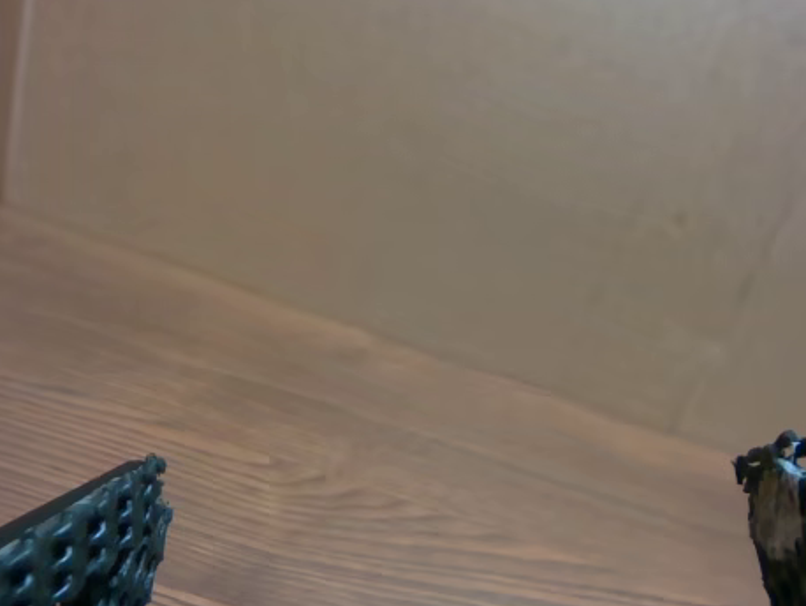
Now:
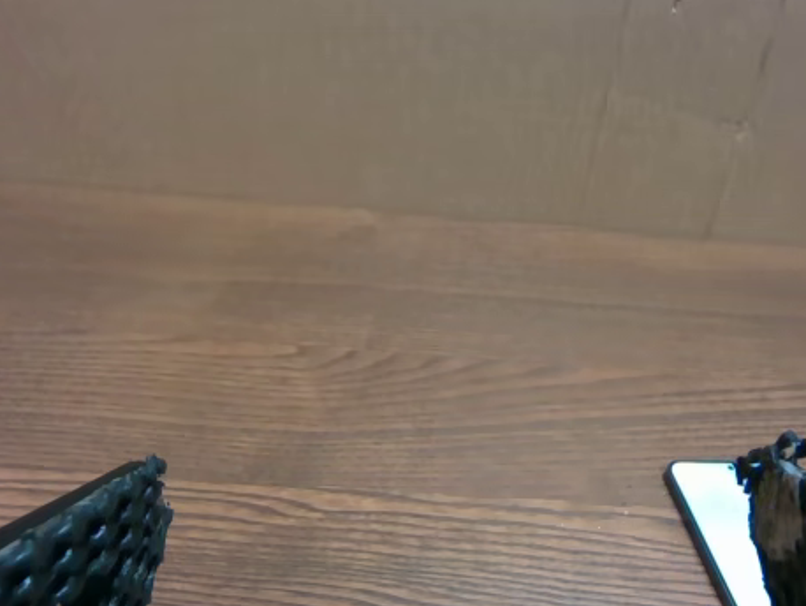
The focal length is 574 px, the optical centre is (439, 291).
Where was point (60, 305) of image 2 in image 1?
[61, 361]
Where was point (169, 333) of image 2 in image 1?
[157, 415]
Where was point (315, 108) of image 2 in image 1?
[344, 230]
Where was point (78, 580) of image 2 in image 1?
on the gripper
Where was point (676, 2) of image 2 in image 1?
[677, 225]
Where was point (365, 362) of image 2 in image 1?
[332, 489]
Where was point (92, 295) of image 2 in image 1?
[93, 357]
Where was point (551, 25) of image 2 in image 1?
[568, 216]
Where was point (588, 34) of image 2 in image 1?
[598, 231]
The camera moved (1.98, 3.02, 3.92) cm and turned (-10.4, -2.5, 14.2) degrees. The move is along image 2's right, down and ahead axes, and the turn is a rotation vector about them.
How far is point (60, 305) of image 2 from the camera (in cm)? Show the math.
Match in image 1: (61, 361)
Lens distortion: small
Corrected for the turn = (61, 361) rotated by (10.4, 2.5, -14.2) degrees = (117, 341)
Shift in x = 117 − 60 = 57 px
Pixels from centre = 117 − 439 = -322 px
Depth = (focal length × move right − pixels from centre × move ahead) ÷ shift = (574 × 1.98 − (-322) × 3.92) ÷ 57 = (1136.52 − (-1262.24)) ÷ 57 = 2398.76 ÷ 57 = 42.1 cm
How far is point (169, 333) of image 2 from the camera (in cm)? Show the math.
Match in image 1: (157, 415)
Lens distortion: small
Corrected for the turn = (157, 415) rotated by (10.4, 2.5, -14.2) degrees = (220, 367)
Shift in x = 220 − 169 = 51 px
Pixels from centre = 220 − 439 = -219 px
Depth = (focal length × move right − pixels from centre × move ahead) ÷ shift = (574 × 1.98 − (-219) × 3.92) ÷ 51 = (1136.52 − (-858.48)) ÷ 51 = 1995 ÷ 51 = 39.1 cm
